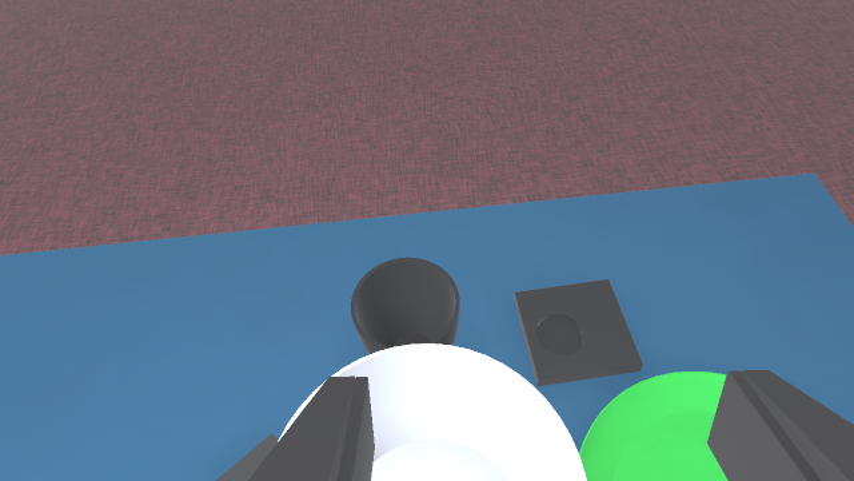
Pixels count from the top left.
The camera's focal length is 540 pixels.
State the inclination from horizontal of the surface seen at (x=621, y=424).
20°
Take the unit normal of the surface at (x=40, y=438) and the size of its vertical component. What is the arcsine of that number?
90°
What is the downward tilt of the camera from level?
53°
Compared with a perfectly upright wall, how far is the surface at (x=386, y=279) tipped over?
3°
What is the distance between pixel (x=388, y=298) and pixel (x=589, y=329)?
5.7 inches
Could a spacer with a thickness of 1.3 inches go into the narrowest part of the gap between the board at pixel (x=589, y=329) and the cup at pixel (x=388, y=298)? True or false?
True
